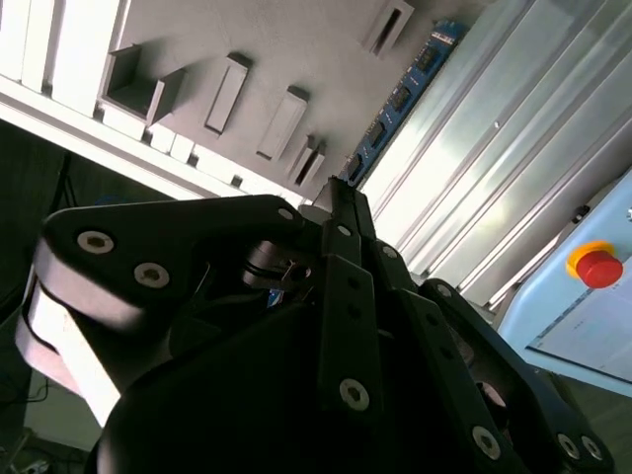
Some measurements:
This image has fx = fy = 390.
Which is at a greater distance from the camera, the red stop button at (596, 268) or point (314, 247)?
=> The red stop button at (596, 268) is the farther one.
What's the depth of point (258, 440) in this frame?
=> The depth is 60 millimetres.
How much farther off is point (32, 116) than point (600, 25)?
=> Point (32, 116) is 48 millimetres farther back.
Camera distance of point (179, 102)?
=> Point (179, 102) sits about 292 millimetres away.
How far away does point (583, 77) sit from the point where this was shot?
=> Somewhere near 278 millimetres.
